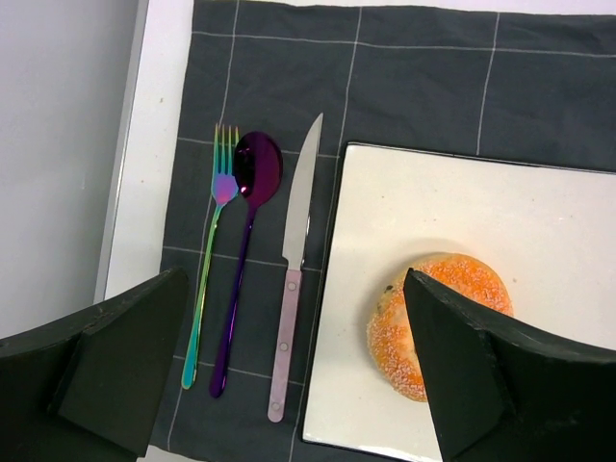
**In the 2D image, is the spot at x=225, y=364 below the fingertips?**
Yes

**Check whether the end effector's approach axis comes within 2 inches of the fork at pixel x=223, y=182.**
No

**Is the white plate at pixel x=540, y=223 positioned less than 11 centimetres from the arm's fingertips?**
No

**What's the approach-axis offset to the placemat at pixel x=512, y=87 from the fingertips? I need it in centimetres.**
About 16.2 centimetres

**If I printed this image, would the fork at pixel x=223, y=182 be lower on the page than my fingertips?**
No

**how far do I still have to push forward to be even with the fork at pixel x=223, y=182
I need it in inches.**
About 5.6 inches

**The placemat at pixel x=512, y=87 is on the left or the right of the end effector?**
Right

